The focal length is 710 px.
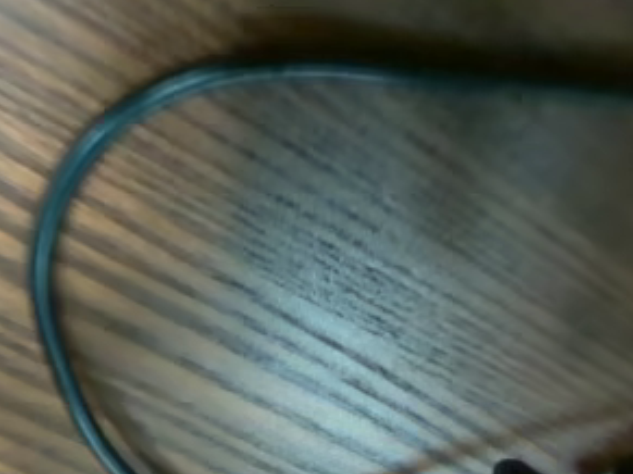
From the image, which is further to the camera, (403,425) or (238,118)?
(403,425)

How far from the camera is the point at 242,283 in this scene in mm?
101

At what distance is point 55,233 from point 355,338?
4.9 cm

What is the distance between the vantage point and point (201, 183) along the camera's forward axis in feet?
0.292

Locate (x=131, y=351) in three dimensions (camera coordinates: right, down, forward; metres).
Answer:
(-0.029, 0.018, 0.108)

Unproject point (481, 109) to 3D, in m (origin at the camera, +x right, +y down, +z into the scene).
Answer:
(0.019, -0.015, 0.087)

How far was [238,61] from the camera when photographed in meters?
0.078

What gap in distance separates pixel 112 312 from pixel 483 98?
59mm

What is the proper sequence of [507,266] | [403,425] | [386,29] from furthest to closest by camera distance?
[403,425], [507,266], [386,29]

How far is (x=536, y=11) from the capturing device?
0.080 meters

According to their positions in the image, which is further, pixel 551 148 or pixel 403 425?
pixel 403 425

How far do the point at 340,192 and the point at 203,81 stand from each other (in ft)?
0.079

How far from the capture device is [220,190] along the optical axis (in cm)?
9.0

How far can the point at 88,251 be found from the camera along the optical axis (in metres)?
0.094

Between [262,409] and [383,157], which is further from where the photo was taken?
[262,409]

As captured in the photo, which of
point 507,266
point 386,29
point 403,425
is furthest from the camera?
point 403,425

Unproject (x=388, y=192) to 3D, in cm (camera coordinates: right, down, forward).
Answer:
(0.9, -0.6, 9.3)

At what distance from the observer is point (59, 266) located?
0.095 m

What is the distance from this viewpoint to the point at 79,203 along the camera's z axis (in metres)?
0.089

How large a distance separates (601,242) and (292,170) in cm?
4.7

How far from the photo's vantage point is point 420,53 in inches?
3.19
